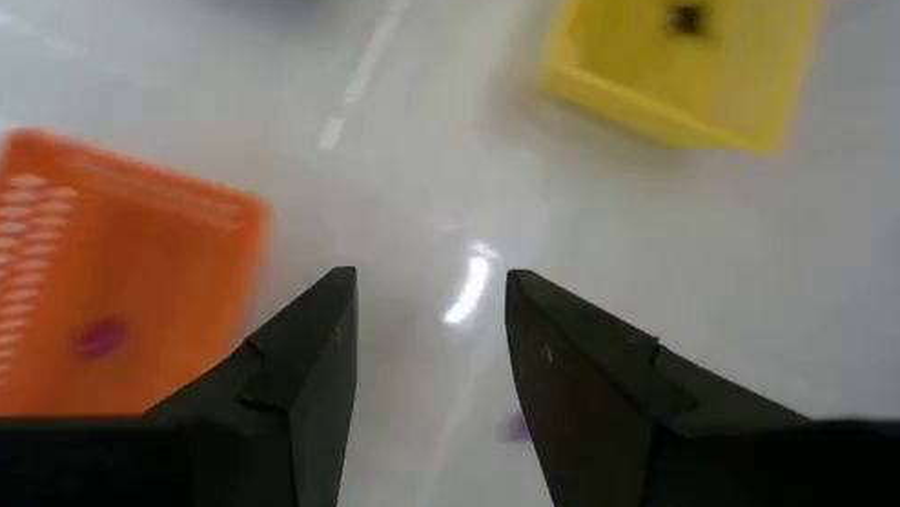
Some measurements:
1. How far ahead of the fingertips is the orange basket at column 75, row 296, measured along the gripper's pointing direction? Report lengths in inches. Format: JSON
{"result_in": 5.9}
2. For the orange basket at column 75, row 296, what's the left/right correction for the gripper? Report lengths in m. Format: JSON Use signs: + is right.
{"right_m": -0.157}
